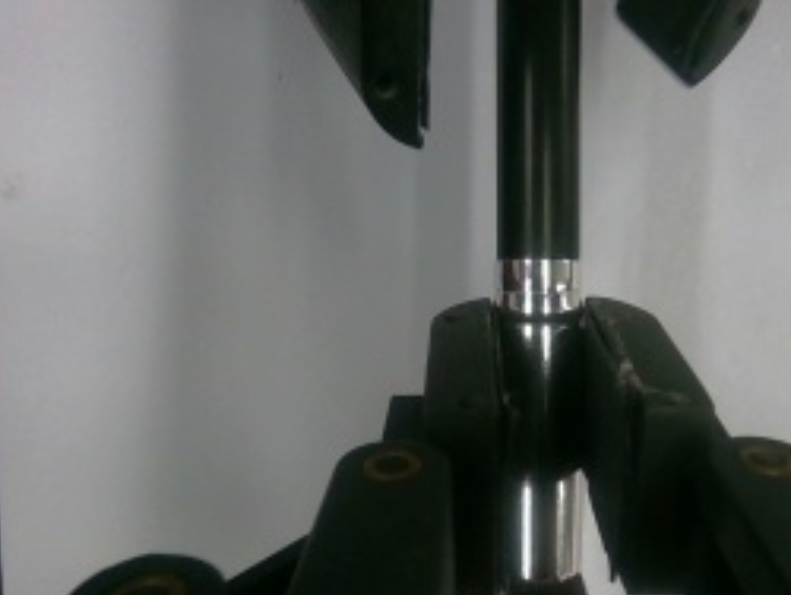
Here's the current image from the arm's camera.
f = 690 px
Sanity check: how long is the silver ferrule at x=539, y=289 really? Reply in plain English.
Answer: I'd say 1.0 cm.
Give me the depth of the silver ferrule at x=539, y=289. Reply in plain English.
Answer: Approximately 8.6 cm.
